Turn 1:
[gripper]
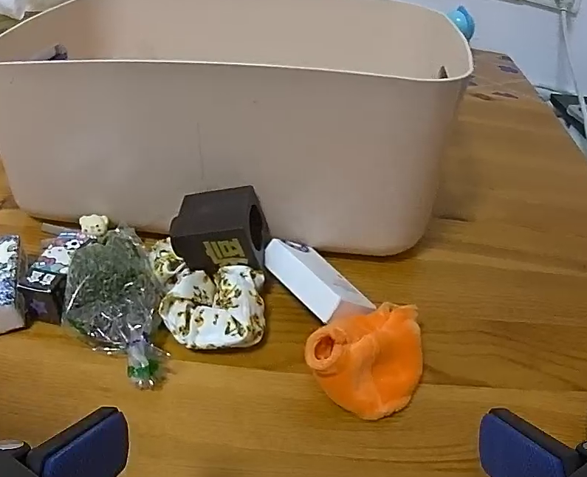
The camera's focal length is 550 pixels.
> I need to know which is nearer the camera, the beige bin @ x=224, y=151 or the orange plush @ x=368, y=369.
Looks like the orange plush.
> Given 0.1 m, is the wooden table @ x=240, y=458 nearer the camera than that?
no
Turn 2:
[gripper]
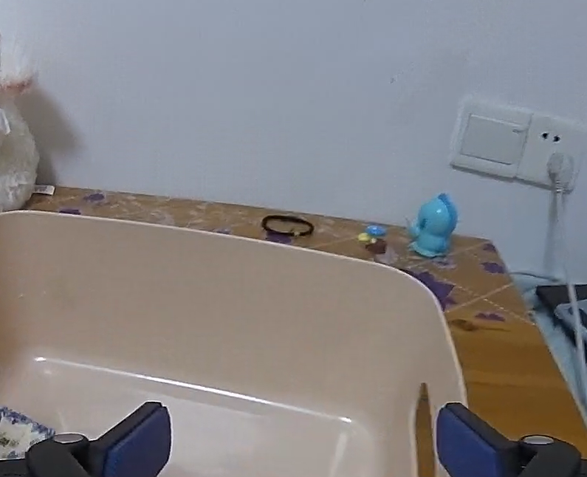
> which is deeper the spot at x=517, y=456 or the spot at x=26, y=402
The spot at x=26, y=402.
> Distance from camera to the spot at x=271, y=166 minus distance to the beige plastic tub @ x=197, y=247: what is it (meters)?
by 0.340 m
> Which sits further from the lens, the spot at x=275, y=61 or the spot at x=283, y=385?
Looks like the spot at x=275, y=61.
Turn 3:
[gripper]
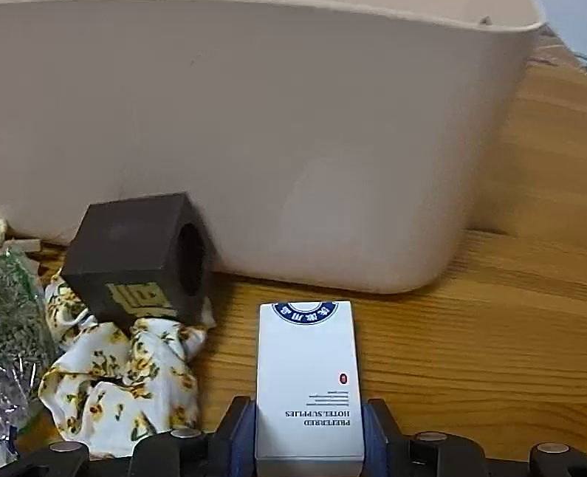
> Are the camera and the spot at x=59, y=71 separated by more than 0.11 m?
yes
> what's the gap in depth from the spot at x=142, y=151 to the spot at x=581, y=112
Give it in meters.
About 0.216 m further away.
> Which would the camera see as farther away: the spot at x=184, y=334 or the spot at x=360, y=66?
It's the spot at x=184, y=334.
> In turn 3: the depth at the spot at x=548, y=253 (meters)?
Depth: 0.258 m.
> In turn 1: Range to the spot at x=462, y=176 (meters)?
About 0.433 m.
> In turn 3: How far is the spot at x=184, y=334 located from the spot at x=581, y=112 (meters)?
The distance is about 0.373 m.
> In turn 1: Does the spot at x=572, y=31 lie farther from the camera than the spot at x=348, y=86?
yes
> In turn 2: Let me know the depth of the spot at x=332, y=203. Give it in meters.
About 0.706 m.
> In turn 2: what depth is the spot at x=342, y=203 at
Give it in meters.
Roughly 0.705 m.
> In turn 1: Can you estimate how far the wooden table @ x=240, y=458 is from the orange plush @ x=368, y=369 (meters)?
It comes to 0.070 m.
